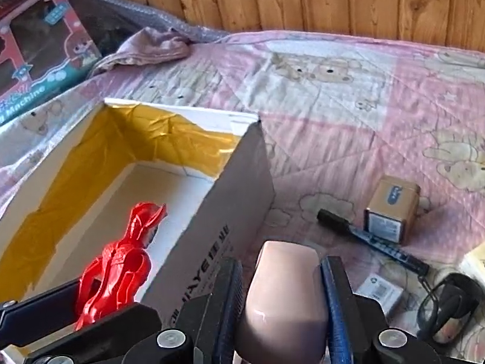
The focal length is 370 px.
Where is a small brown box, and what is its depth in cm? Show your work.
Position in the image: (390, 213)
Edges: (381, 238), (402, 180)
Size in pixels = √((402 − 381)² + (238 − 180)²) = 62 px
Real size ≈ 6.4 cm
Distance = focal length × real size ÷ size in pixels = 370 × 6.4 ÷ 62 = 38.2 cm
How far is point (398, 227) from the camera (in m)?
0.356
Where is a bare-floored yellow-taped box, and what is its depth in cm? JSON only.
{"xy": [199, 161], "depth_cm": 45.6}
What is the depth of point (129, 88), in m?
0.679
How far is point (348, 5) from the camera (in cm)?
62.9
